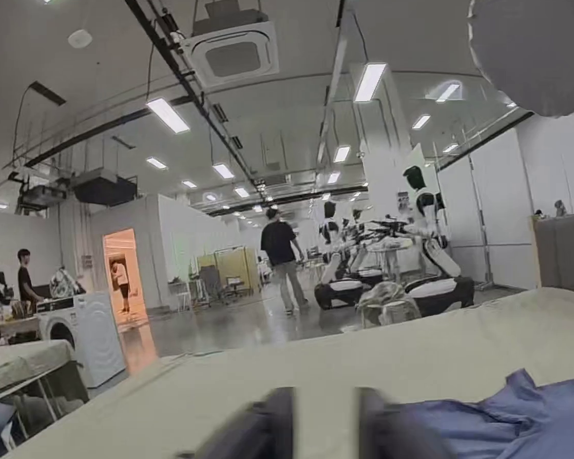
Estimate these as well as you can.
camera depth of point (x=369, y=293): 70 in
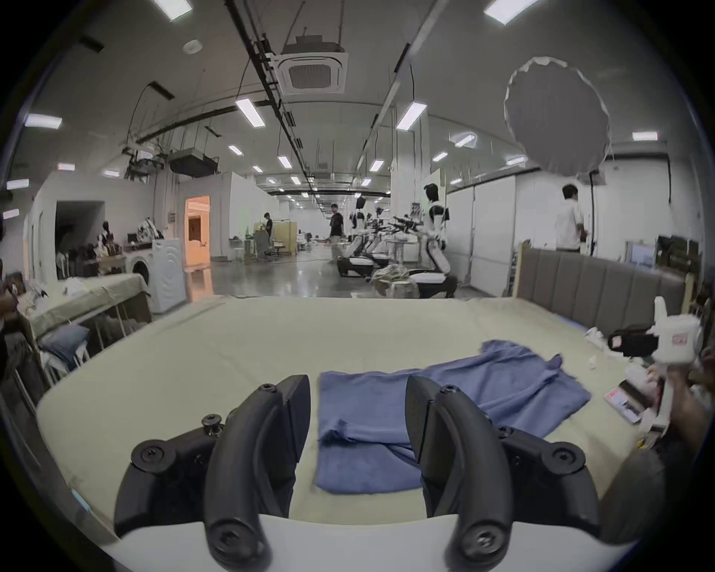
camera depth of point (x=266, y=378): 17 in
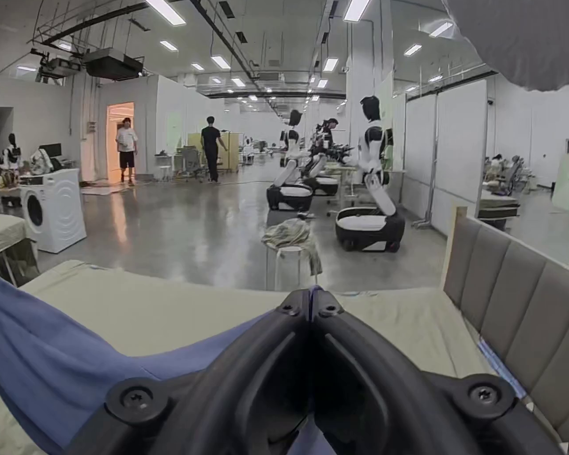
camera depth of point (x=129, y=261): 86 in
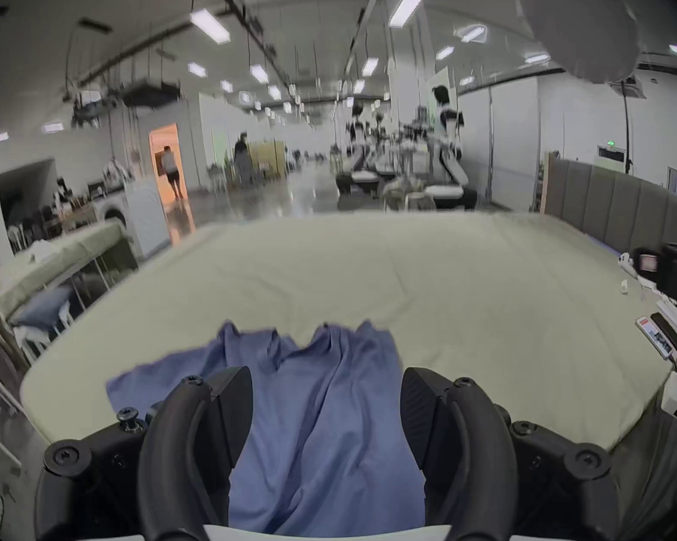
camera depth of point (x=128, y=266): 57 in
